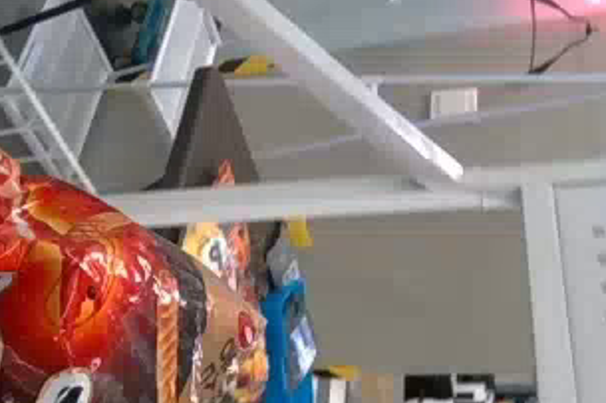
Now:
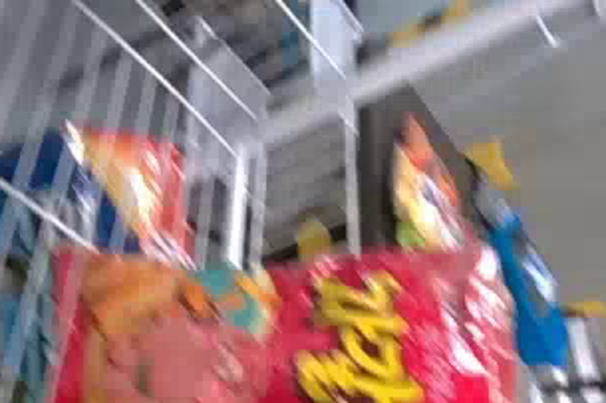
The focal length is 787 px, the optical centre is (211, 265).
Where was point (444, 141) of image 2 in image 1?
hidden
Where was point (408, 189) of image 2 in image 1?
[197, 244]
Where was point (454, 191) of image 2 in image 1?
[246, 248]
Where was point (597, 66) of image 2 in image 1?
hidden
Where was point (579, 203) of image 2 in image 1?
[362, 278]
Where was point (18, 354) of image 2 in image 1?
out of view
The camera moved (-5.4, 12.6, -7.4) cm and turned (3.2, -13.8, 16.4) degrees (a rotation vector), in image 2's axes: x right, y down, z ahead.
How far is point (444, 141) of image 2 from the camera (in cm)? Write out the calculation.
Match in image 1: hidden, so can't triangulate
Depth ≈ 175.4 cm
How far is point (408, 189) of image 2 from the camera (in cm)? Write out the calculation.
Match in image 1: (197, 244)
Lens distortion: small
With the camera's turn undone = (197, 244) rotated by (-3.2, 13.8, -16.4) degrees = (388, 265)
Shift in y = 265 − 189 = 76 px
Pixels from centre = 265 − 265 = 0 px
Depth = (focal length × move down − pixels from centre × move ahead) / shift = (787 × 12.6 − 0 × (-7.4)) / 76 = (9916.2 − 0) / 76 = 9916.2 / 76 = 130.5 cm
